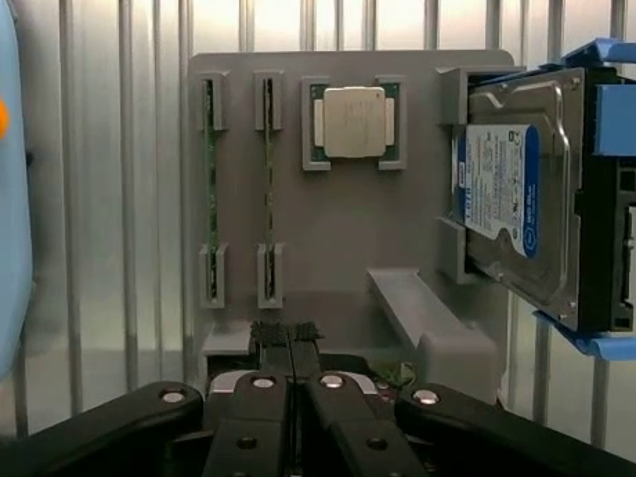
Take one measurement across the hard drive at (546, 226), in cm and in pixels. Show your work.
True size ≈ 10.1 cm
Opposite edges: (546, 71), (546, 313)
Apparent size = 313 - 71 = 242 px
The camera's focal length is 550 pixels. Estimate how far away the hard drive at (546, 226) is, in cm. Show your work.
Depth = focal length · true size / apparent size = 550 · 10.1 / 242 = 23.0 cm
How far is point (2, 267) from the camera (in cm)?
33.3
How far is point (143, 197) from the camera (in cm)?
36.3
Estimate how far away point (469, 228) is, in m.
0.314
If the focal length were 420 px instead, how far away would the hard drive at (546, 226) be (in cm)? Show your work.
Depth = focal length · true size / apparent size = 420 · 10.1 / 242 = 17.5 cm
